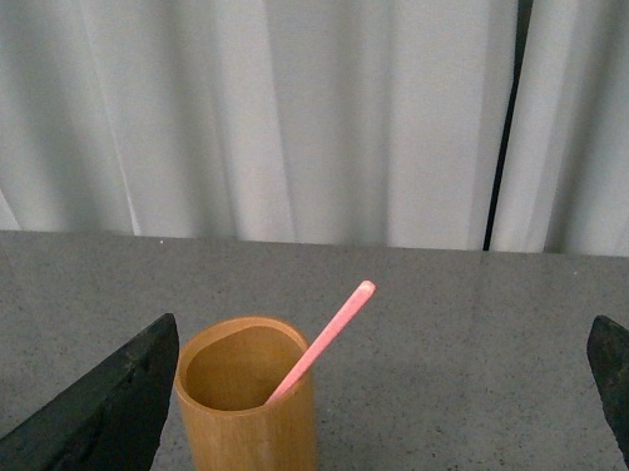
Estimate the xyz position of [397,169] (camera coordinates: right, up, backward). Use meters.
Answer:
(0.098, 0.078, -0.582)

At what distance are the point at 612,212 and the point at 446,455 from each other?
0.376 meters

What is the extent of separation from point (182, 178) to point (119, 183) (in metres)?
0.091

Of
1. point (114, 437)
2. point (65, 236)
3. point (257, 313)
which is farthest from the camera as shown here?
point (65, 236)

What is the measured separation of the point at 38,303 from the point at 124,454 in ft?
1.843

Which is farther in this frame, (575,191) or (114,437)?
(575,191)

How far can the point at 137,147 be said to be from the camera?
0.605 metres

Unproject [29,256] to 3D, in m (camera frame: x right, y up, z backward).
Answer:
(-0.364, -0.026, -0.648)

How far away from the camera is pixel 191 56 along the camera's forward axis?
571mm

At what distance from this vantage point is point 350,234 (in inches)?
26.05

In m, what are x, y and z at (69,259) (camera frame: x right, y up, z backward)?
(-0.308, -0.030, -0.639)

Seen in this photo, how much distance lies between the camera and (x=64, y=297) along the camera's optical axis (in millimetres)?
575

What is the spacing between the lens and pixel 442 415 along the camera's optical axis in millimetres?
419

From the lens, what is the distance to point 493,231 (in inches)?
24.91

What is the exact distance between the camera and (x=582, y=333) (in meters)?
0.492

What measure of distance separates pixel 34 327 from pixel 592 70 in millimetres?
656

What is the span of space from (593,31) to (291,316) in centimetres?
43.0

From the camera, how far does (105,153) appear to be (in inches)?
25.85

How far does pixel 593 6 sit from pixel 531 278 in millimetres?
294

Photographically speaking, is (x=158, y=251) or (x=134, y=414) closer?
(x=134, y=414)

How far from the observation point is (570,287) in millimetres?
554

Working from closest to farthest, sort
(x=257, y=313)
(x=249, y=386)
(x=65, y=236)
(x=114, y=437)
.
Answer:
(x=114, y=437), (x=249, y=386), (x=257, y=313), (x=65, y=236)

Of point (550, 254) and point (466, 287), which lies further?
point (550, 254)
